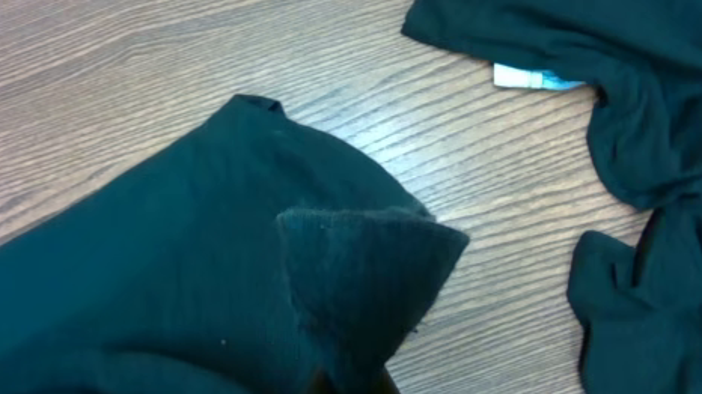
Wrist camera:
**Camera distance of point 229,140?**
Roughly 37.0cm

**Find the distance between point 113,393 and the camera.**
Roughly 33.7cm

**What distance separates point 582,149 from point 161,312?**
Roughly 33.4cm

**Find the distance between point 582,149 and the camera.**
Roughly 36.6cm

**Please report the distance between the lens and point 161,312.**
Roughly 35.5cm

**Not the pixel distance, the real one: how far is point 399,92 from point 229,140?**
Roughly 13.6cm

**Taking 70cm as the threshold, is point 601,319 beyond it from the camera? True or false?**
False

